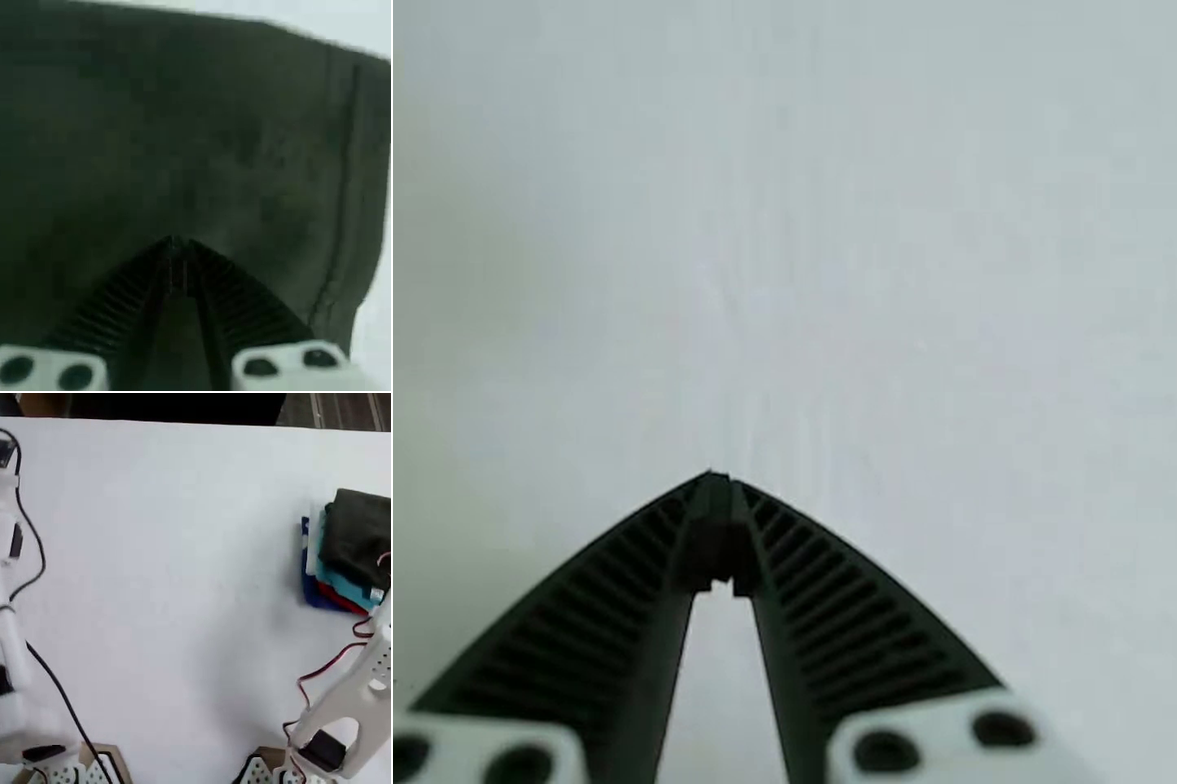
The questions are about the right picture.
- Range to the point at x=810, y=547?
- Roughly 0.110 meters.
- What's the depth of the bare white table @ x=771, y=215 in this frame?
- Roughly 0.227 meters.
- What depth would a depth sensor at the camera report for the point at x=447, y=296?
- Roughly 0.242 meters.
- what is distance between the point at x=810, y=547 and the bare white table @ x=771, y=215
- Roughly 0.140 meters.
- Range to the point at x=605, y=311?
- Roughly 0.237 meters.
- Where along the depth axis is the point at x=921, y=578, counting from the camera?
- Roughly 0.239 meters.
